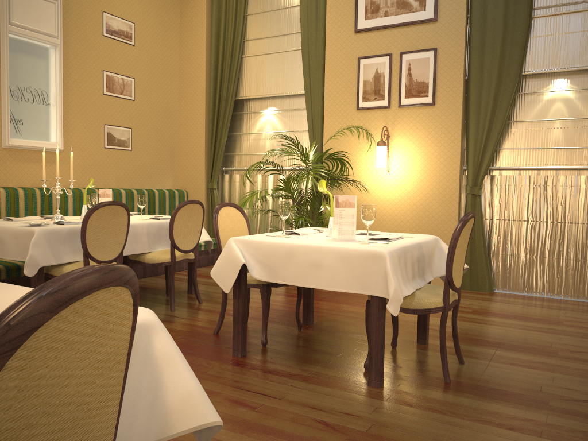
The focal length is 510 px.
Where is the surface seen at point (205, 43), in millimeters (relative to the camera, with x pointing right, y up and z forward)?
(-1234, 2480, 7129)

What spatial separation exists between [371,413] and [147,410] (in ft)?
5.16

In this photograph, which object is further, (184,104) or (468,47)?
(184,104)

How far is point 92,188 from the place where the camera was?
238 inches

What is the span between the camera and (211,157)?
719 centimetres

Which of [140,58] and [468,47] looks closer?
[468,47]

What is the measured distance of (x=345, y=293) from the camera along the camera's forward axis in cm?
523

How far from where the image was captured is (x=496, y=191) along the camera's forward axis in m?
5.48

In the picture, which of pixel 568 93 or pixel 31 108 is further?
pixel 31 108

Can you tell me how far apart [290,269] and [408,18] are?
3955 millimetres

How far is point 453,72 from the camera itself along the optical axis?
5477 millimetres

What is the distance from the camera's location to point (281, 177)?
683 cm

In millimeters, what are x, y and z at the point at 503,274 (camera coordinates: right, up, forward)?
(2259, -584, 5481)

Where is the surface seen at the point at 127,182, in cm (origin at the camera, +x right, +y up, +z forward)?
(-217, 50, 663)

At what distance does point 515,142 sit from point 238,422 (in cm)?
441

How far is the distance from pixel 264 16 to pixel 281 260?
4.85m

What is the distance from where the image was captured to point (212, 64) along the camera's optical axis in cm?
703

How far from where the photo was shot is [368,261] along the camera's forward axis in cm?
269

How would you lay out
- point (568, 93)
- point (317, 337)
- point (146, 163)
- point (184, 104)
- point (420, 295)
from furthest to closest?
point (184, 104)
point (146, 163)
point (568, 93)
point (317, 337)
point (420, 295)

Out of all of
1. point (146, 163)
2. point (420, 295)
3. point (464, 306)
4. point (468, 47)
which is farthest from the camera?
point (146, 163)

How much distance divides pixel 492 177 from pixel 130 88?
458 centimetres

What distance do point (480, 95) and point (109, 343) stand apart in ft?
17.4

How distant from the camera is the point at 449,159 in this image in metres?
5.54
